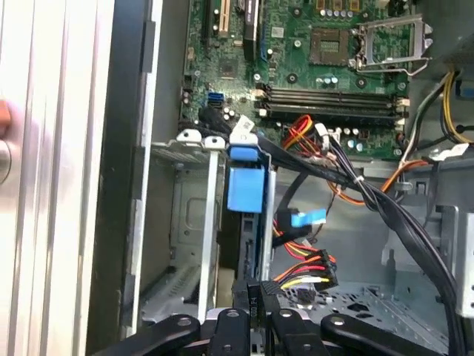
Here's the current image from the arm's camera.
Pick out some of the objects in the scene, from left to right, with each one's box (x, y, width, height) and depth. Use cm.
green motherboard: [182, 0, 228, 159]; 32.4 cm
black cable bundle: [198, 107, 34, 29]; 27.3 cm
blue plastic latch: [227, 168, 38, 45]; 18.2 cm
blue plastic latch: [230, 147, 28, 15]; 17.9 cm
black cable bundle: [258, 136, 93, 51]; 25.8 cm
orange cable: [327, 160, 100, 46]; 29.8 cm
black cable bundle: [331, 139, 135, 217]; 21.1 cm
metal CPU socket bracket: [349, 14, 84, 62]; 31.4 cm

